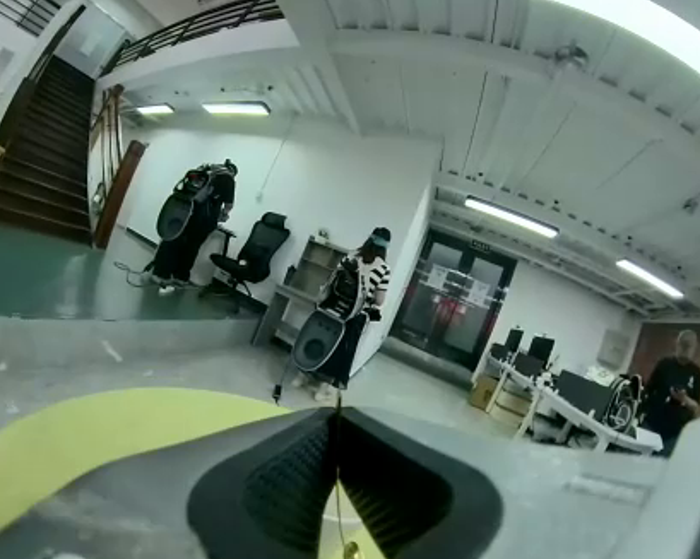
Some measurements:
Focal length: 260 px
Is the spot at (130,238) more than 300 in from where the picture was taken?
No.
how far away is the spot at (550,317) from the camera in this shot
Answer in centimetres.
Somewhere near 425.1 cm.
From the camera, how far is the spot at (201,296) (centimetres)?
About 248.9 cm from the camera.
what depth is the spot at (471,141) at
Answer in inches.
101.7 in from the camera.
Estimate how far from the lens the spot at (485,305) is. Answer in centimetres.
I'd estimate 456.1 cm.
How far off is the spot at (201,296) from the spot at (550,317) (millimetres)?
approx 5660 mm
